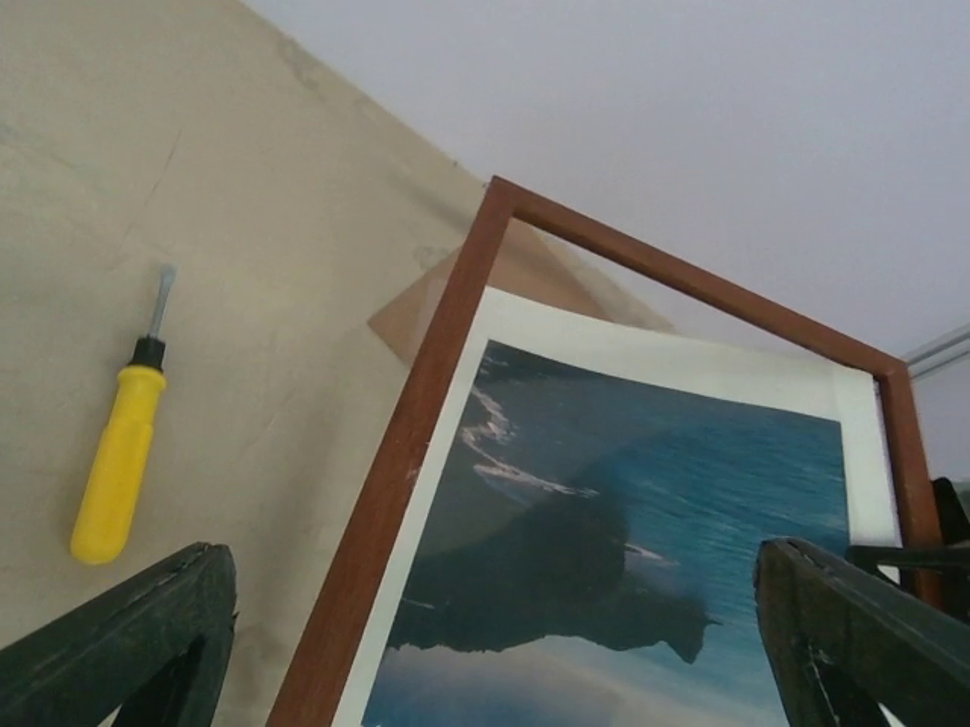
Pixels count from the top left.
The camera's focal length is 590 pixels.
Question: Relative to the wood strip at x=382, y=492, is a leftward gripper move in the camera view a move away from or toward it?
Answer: toward

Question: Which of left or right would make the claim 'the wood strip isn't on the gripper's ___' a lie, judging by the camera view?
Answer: left

